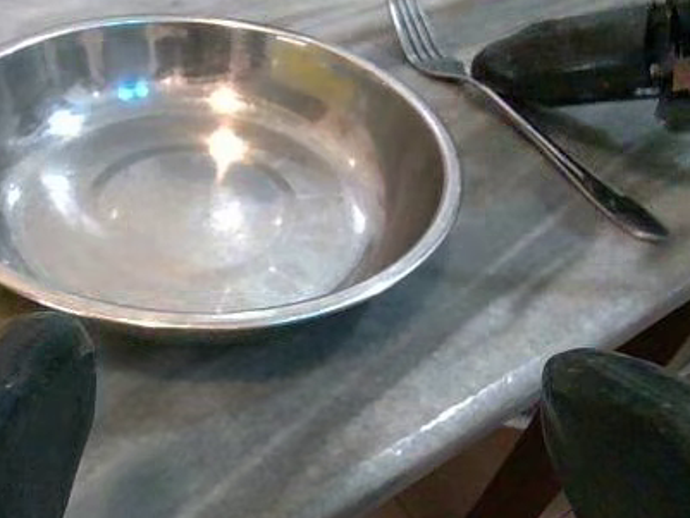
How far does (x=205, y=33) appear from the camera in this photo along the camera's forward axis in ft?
0.84

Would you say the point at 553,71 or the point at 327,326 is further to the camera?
the point at 553,71

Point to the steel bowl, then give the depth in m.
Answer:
(178, 164), 0.240 m

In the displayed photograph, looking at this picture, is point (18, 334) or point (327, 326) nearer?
point (18, 334)

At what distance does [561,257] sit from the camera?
24.4cm

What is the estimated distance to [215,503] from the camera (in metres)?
0.16

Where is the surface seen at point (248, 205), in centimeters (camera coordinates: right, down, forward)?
(-3.3, -1.8, 23.6)

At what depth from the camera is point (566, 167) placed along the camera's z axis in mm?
281

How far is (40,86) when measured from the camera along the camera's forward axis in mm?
226

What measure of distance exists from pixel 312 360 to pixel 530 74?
16.6 centimetres

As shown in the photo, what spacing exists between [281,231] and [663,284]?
0.13 m

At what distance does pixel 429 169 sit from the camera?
9.24 inches

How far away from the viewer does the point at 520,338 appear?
21.5cm

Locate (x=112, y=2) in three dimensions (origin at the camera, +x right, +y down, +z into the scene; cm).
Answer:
(-10.9, -12.0, 32.8)

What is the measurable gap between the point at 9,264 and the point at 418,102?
14.4 cm

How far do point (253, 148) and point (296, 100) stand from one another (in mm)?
27

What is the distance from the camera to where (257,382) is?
0.602 feet

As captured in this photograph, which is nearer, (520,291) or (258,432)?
(258,432)
